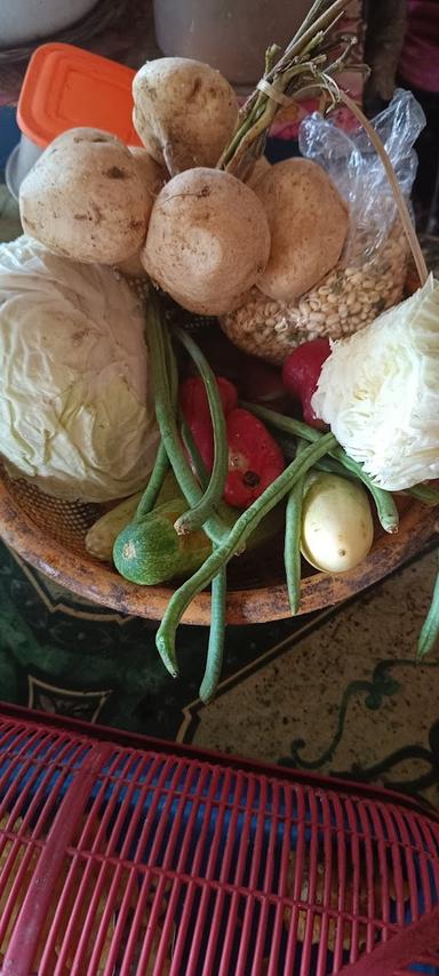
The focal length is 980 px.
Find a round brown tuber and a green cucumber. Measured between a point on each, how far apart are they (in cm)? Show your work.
Round brown tuber: pixel (206, 240), depth ~ 57.2 cm
Green cucumber: pixel (173, 549), depth ~ 59.9 cm
Offset across the image ~ 18.4 cm
Depth offset = 59.9 - 57.2 = 2.7 cm
Distance = sqrt(offset across the image**2 + depth offset**2) = sqrt(18.4**2 + 2.7**2) = 18.6 cm
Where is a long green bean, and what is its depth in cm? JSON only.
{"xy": [215, 592], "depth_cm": 60.0}
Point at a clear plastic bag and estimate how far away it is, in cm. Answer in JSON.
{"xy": [365, 238], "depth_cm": 63.7}
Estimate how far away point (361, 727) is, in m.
0.718
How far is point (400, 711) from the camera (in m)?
0.722
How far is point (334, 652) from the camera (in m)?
0.739
